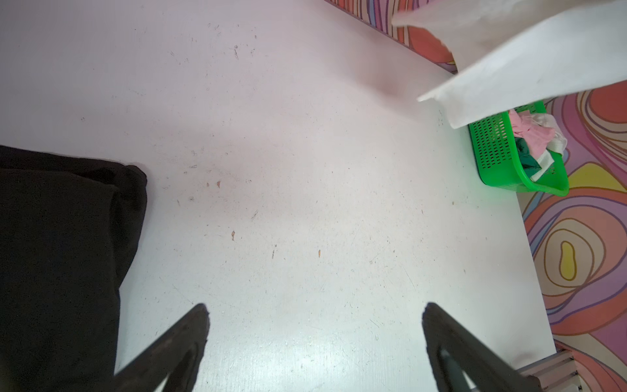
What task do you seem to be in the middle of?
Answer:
Probably folding or sorting cloth items
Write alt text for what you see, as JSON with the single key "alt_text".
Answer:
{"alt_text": "A pale, scuffed tabletop with folded black fabric on the left, a green basket of cloths at the upper right, and dark gripper fingers at the bottom."}
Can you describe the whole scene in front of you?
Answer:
A pale tabletop with scuffs and small marks fills most of the view, with dark folded fabric at the left edge and a green plastic basket holding pink, white and dark green cloth at the upper right. Something white and sheet-like hangs into view above the basket, and a colourful swirling pattern shows beyond the table. Two dark gripper fingers reach in from the bottom.
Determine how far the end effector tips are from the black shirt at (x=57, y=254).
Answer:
approximately 8.5 inches
